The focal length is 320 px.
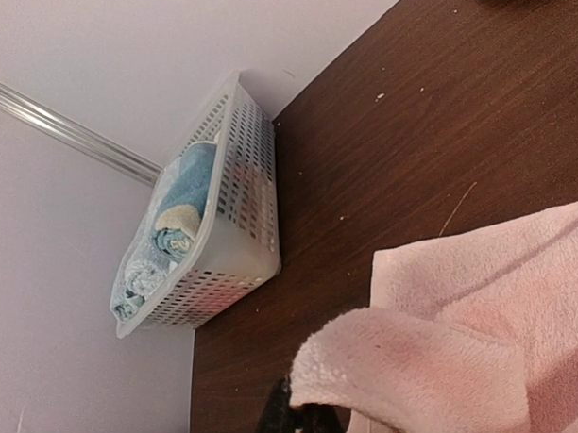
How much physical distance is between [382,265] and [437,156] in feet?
0.307

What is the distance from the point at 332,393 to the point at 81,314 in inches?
16.46

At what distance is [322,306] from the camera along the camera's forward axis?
9.79 inches

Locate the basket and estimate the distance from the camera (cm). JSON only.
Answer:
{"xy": [242, 258], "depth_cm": 27.3}

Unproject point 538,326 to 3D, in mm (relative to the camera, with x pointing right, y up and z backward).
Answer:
(121, -52, -115)

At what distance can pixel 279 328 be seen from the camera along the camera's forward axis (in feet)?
0.912

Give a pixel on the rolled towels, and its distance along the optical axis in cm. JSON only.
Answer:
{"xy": [198, 173], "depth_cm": 29.2}

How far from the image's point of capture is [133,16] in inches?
14.69

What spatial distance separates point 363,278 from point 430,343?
0.356ft

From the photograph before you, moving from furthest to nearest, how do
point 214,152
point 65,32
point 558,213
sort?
1. point 65,32
2. point 214,152
3. point 558,213

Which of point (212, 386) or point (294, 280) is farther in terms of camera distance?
point (212, 386)

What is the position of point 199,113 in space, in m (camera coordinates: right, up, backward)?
(-0.152, 0.175, -0.509)

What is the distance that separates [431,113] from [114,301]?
38.7 centimetres

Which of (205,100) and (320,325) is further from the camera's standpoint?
(205,100)

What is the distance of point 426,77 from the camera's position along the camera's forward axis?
10.44 inches

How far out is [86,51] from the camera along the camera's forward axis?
1.308 feet

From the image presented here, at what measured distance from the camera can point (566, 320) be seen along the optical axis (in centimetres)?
10.5

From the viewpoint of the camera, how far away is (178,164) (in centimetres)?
37.2

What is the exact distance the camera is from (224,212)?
0.862ft
